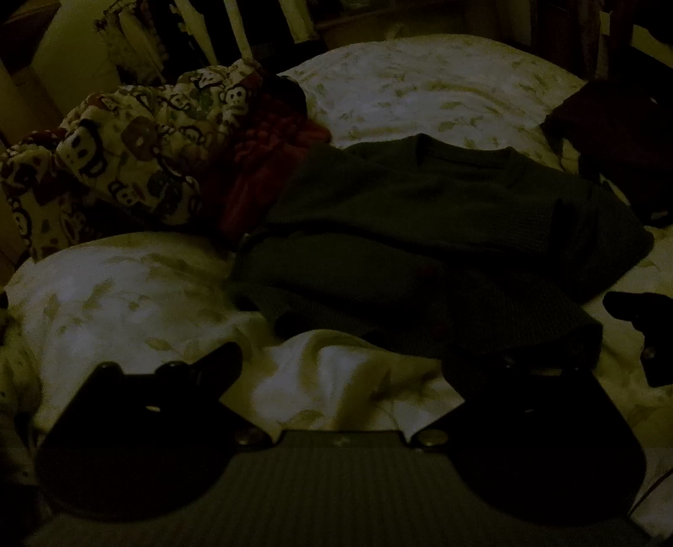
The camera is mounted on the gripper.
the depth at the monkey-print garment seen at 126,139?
30.8cm
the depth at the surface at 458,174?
37.6cm
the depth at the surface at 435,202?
33.9cm
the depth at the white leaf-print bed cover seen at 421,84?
56.9cm
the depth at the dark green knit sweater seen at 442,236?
28.1cm
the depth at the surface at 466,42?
62.6cm
